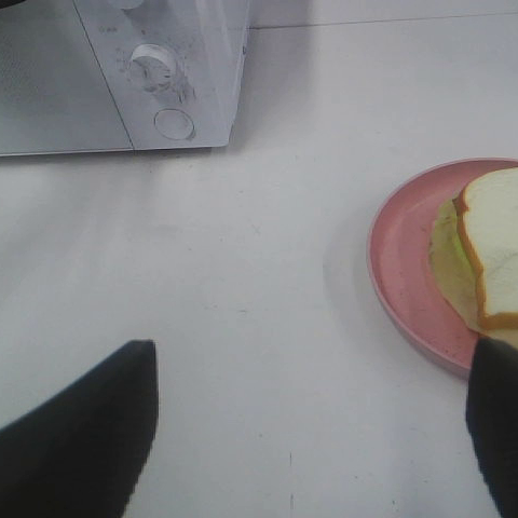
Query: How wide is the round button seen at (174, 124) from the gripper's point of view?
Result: 3.6cm
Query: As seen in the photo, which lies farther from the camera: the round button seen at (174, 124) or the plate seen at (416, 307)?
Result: the round button
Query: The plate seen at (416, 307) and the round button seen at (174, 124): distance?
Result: 27.5cm
